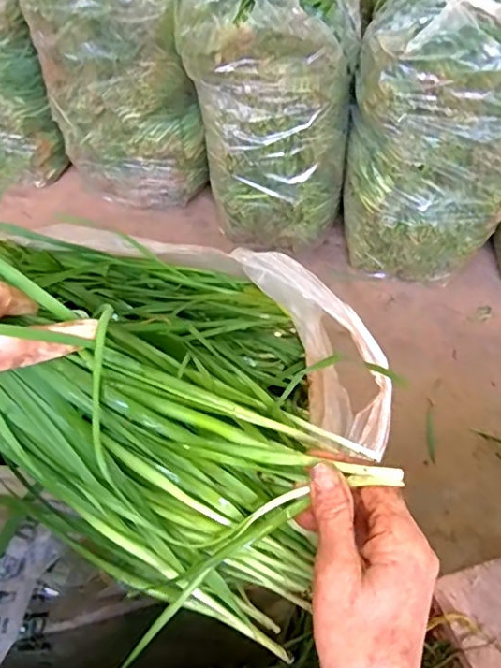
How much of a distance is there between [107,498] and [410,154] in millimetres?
917

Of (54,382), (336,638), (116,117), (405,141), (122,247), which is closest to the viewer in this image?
(336,638)

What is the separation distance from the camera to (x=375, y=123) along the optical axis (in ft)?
3.443

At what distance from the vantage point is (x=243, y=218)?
3.964ft

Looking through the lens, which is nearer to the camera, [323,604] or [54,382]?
[323,604]

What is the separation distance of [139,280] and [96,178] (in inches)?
29.72

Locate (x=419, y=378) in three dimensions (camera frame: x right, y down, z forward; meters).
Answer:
(0.322, 0.086, 1.056)

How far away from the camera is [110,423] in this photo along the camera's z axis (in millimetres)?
322

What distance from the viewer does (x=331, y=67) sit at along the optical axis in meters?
1.023

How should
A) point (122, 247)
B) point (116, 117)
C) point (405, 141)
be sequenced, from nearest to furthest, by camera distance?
point (122, 247), point (405, 141), point (116, 117)

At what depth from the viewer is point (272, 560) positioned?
1.124ft

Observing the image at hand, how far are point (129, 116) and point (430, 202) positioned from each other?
2.074 ft

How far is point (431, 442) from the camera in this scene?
96.4 centimetres

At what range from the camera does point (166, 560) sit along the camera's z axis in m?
0.334

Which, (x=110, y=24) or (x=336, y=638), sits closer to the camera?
(x=336, y=638)

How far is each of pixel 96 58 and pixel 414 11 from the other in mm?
623

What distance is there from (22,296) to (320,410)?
283mm

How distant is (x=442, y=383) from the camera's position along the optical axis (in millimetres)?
1052

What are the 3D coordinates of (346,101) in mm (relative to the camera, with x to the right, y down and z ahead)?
(193, -466, 1126)

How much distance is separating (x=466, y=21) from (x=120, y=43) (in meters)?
0.622

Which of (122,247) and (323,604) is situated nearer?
(323,604)

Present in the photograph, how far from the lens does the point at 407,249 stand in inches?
44.84

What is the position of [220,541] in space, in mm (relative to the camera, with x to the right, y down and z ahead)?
(-18, 122, 322)
